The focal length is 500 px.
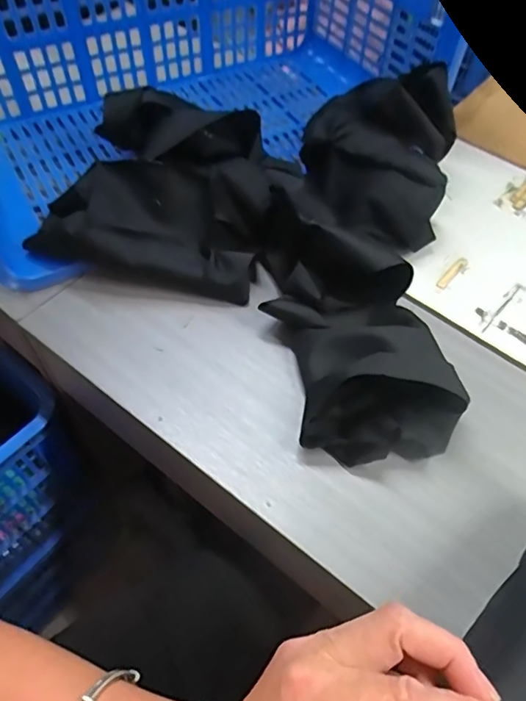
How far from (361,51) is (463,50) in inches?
7.10

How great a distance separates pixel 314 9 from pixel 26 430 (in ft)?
2.478

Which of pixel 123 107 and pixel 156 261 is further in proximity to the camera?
pixel 123 107

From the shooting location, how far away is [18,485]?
67.4 centimetres

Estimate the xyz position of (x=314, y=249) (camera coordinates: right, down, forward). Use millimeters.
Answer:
(52, -101, 504)

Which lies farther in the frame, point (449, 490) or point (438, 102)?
point (438, 102)

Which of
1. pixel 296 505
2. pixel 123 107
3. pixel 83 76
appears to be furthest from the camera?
pixel 83 76

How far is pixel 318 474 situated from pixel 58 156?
53.2 centimetres

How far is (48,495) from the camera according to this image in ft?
2.451

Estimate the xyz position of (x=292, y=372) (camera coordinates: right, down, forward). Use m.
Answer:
(0.030, 0.023, 0.516)

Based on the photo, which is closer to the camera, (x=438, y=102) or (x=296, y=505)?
(x=296, y=505)

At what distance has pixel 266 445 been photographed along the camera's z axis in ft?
1.552

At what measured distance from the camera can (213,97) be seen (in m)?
0.783

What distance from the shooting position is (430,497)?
1.492 feet

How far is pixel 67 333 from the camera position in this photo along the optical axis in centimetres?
53.5

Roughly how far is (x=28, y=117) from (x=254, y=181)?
0.379 metres

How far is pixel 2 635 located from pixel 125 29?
2.406 ft

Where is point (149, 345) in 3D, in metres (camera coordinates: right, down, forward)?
(-0.118, -0.005, 0.526)

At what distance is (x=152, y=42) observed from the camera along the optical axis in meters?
0.723

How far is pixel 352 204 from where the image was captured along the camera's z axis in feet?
1.926

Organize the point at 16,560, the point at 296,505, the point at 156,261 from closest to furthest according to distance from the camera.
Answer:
the point at 296,505
the point at 156,261
the point at 16,560

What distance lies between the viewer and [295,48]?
842 millimetres

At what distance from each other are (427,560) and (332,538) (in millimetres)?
81
